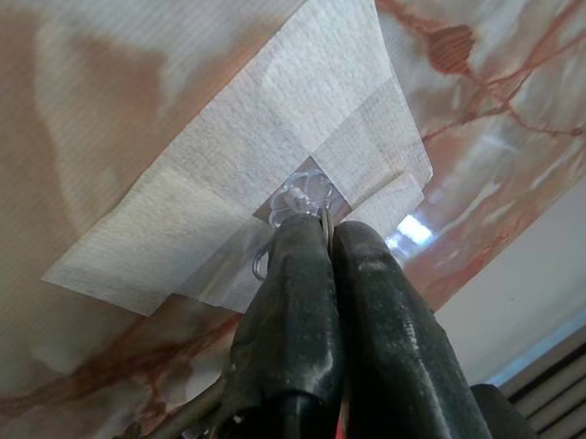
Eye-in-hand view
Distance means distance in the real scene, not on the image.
Measure how far point (0, 143) and point (434, 107) are from each other. Tell me briefly.
My estimate is 5.0 inches.

What depth would a depth sensor at the camera report for point (80, 238)? Tell me briefly.
I'd say 3.6 inches.

How far does the camera sit from point (70, 289)? Tell me briefly.
That's 3.8 inches.

point (244, 254) further from lens than point (0, 143)
Yes.

How much extra depth does point (434, 107) have over point (96, 126)? Tell me briefly.
Roughly 2.3 inches farther from the camera.

